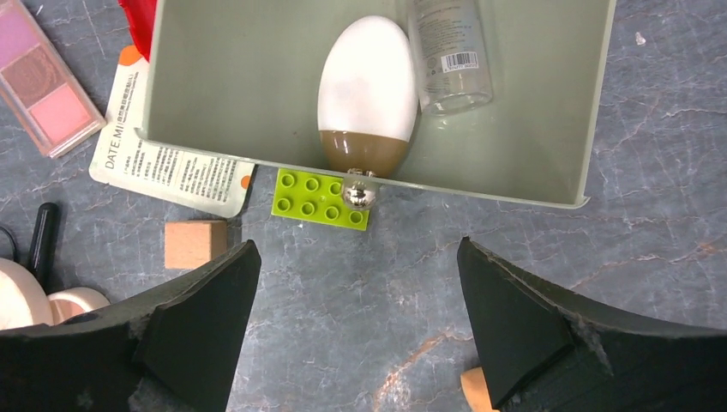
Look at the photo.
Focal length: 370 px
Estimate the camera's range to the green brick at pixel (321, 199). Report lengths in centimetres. 24.3
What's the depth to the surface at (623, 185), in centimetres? 26.4
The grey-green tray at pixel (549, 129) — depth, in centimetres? 19.4
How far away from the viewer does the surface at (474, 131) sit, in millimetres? 237
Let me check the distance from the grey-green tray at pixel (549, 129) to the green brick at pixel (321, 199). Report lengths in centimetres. 13.9
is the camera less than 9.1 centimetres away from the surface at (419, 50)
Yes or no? no
